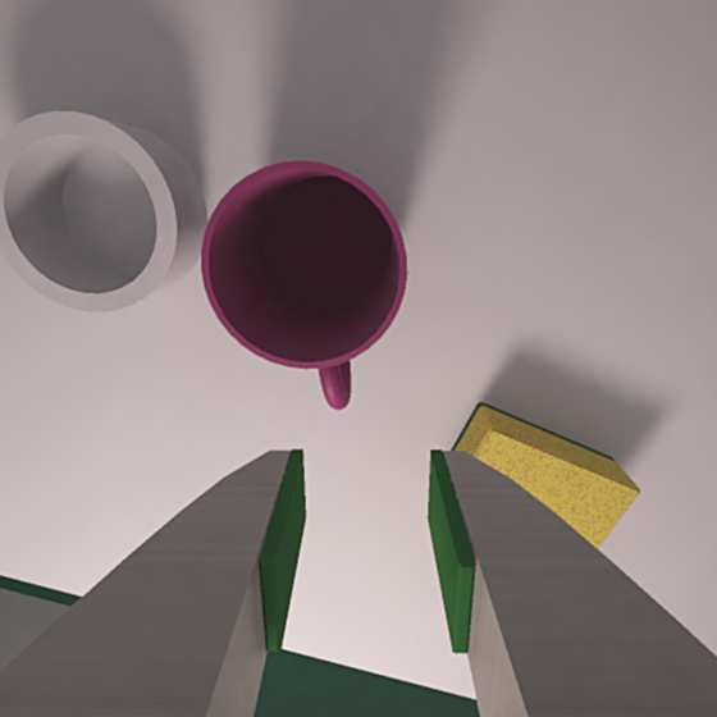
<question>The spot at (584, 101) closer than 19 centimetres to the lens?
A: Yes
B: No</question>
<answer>B: No</answer>
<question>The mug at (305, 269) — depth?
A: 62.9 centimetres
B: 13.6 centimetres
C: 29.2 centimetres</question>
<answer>C: 29.2 centimetres</answer>
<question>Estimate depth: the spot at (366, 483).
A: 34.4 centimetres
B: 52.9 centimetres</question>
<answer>A: 34.4 centimetres</answer>
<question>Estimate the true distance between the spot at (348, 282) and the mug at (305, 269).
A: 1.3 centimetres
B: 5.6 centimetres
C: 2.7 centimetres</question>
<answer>C: 2.7 centimetres</answer>
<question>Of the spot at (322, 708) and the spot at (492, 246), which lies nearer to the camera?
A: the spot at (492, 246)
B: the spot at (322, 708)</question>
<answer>A: the spot at (492, 246)</answer>
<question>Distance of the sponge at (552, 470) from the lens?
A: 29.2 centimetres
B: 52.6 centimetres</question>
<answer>A: 29.2 centimetres</answer>
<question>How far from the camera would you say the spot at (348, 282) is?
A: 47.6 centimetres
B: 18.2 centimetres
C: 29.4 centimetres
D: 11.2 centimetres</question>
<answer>C: 29.4 centimetres</answer>
